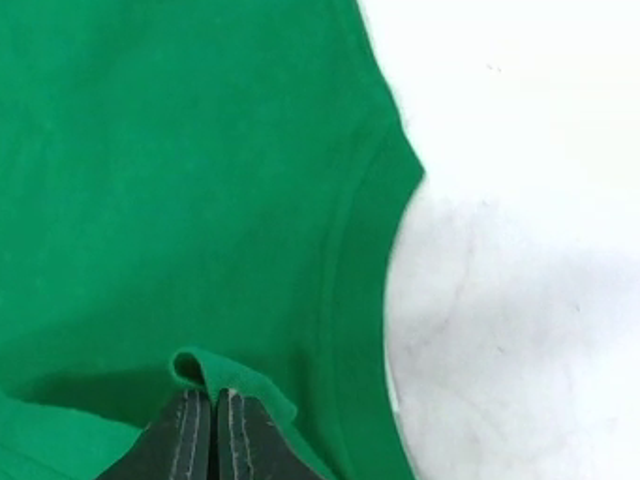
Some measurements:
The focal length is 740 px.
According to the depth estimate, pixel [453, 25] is 30 centimeters from the camera.
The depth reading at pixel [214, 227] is 29 centimeters.
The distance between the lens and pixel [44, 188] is 28 centimeters.
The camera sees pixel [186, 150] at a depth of 29 centimeters.
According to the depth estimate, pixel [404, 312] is 29 centimeters from the camera.
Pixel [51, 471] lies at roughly 26 centimeters from the camera.
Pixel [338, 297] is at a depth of 29 centimeters.
